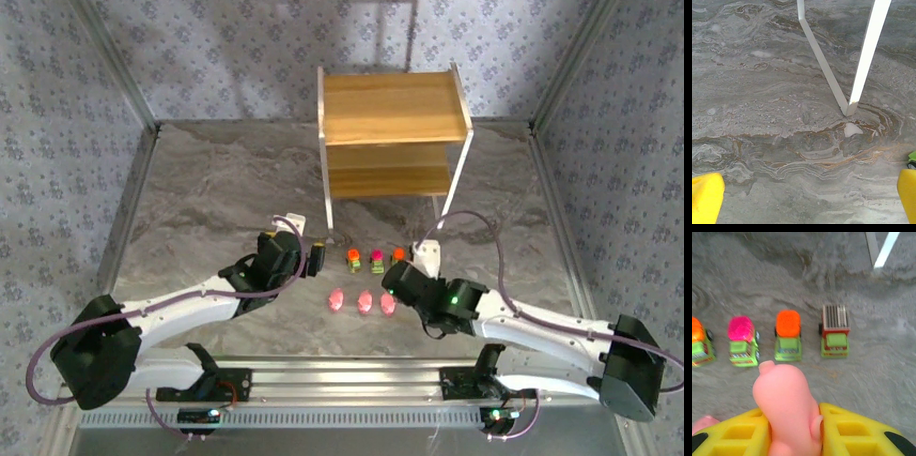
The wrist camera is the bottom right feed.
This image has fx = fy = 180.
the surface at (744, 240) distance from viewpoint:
27.2 cm
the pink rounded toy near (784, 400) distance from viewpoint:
7.1 cm
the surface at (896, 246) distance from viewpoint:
25.3 cm
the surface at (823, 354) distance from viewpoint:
20.0 cm
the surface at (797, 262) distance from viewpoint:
25.3 cm
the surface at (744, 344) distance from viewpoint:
18.6 cm
